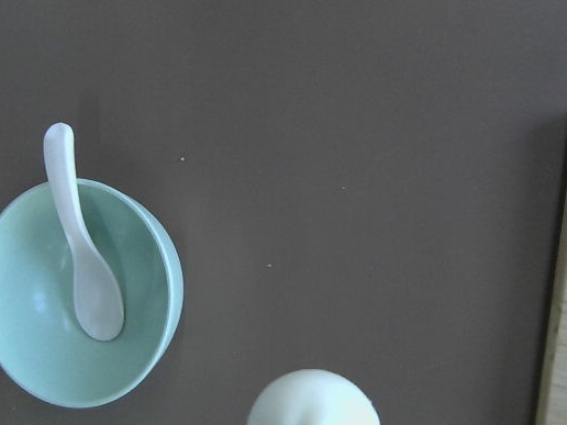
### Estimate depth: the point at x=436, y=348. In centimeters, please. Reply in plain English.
The distance between the camera and the point at x=436, y=348 comes out to 30.1 centimeters.

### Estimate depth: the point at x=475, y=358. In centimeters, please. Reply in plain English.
The distance between the camera and the point at x=475, y=358 comes out to 29.6 centimeters.

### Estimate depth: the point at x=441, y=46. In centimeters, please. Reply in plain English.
The distance between the camera and the point at x=441, y=46 comes out to 30.2 centimeters.

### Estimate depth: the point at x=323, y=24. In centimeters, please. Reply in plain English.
The distance between the camera and the point at x=323, y=24 comes out to 31.9 centimeters.

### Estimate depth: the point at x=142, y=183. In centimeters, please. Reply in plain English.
The distance between the camera and the point at x=142, y=183 comes out to 34.7 centimeters.

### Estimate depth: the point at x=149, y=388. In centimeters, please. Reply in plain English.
The distance between the camera and the point at x=149, y=388 comes out to 34.4 centimeters.

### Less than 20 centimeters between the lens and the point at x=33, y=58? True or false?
false

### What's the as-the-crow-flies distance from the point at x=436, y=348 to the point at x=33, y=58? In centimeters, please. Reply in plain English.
The vector from the point at x=436, y=348 to the point at x=33, y=58 has a length of 34.2 centimeters.

